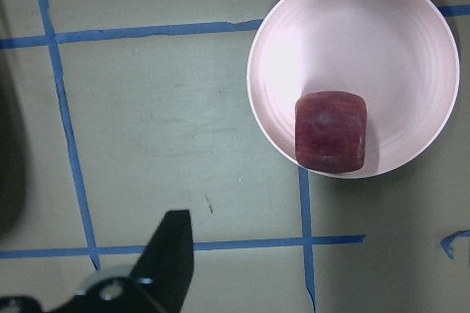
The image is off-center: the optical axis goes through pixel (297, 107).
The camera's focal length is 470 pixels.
Question: Give the apple's coordinates in the camera frame, in inches, with axes x right, y down, z forward.
Answer: (1.1, 0.8, 15.5)

